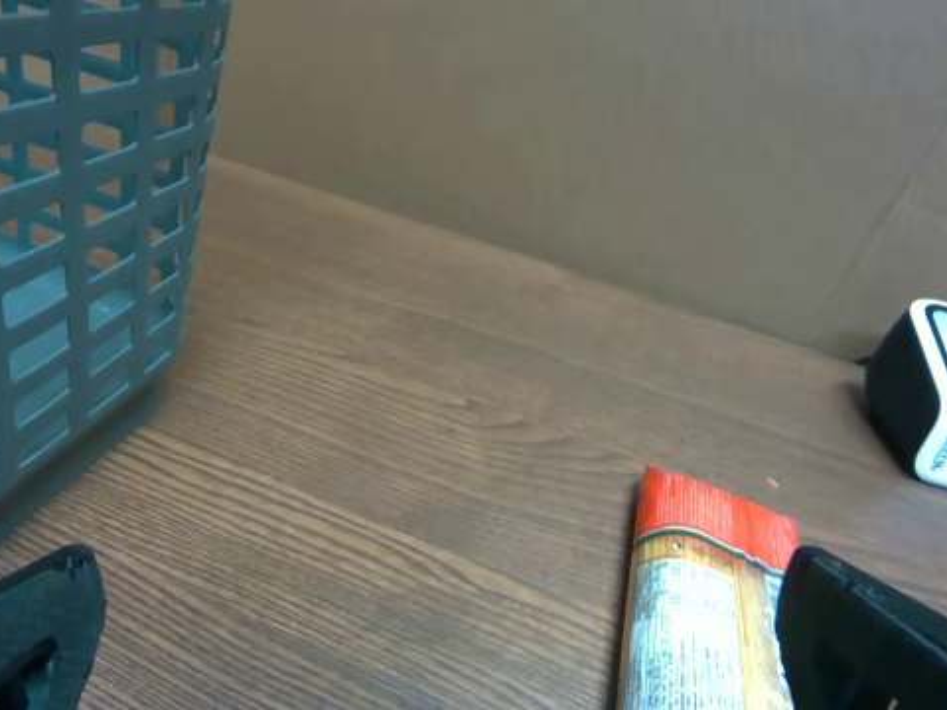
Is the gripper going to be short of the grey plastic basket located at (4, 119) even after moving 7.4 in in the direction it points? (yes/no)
No
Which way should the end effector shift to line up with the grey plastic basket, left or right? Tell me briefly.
From what I can see, left.
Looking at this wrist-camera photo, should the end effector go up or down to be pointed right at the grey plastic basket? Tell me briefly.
Camera frame says up.
